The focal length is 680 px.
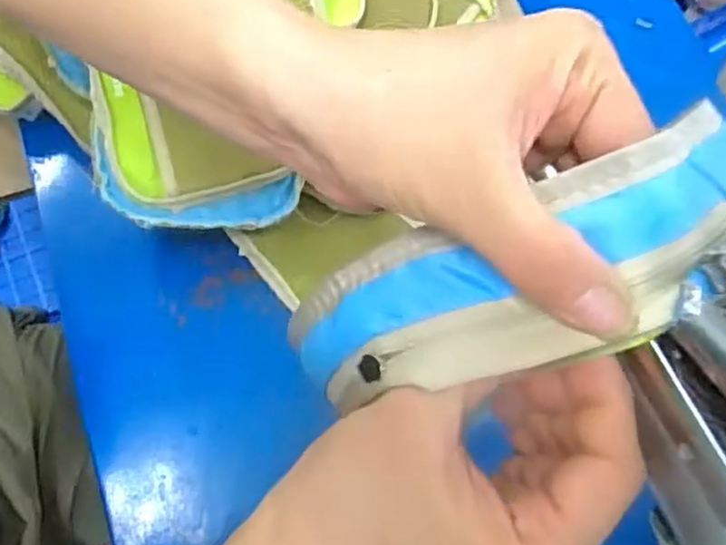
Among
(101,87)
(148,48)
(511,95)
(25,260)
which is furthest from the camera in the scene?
(25,260)

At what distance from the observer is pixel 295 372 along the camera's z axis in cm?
48.0

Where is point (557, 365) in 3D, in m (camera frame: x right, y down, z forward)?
(0.063, 0.031, 0.227)

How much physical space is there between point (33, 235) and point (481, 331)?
763 mm

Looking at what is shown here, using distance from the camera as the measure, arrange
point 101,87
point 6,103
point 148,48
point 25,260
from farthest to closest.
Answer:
point 25,260 > point 6,103 > point 101,87 > point 148,48

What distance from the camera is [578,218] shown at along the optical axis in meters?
0.213

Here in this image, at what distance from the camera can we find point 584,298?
0.674ft

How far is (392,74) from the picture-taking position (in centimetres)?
20.6

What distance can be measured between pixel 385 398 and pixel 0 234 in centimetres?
75.3

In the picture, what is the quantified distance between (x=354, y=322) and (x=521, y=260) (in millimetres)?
66

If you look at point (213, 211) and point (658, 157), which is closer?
point (658, 157)

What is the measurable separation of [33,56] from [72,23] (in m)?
0.248

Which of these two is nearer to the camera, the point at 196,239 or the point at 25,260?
the point at 196,239

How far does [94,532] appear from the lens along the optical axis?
521 millimetres

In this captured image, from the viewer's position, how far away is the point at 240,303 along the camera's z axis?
489mm

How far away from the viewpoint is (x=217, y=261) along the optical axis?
0.501m

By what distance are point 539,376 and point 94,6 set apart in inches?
8.15

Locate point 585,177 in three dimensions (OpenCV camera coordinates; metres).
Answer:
(0.065, -0.028, 0.211)

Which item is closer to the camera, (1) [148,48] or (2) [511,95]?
(2) [511,95]

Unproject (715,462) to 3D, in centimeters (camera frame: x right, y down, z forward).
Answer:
(10.3, 5.6, 20.5)

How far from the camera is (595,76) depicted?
0.705 ft

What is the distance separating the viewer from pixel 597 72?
0.215 meters

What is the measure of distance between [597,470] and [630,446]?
1.5cm
